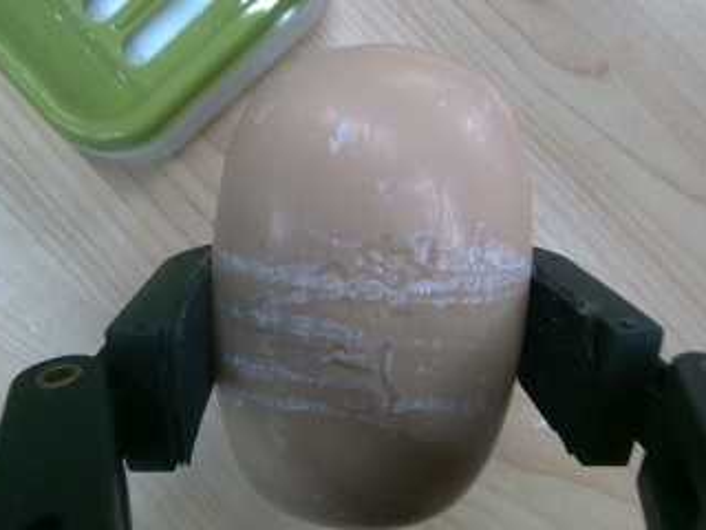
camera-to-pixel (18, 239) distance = 15.8 cm
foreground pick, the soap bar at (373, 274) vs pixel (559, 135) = the soap bar at (373, 274)
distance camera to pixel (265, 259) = 7.6 cm
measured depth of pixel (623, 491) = 17.7 cm
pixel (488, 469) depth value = 17.5 cm
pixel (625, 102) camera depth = 16.6 cm
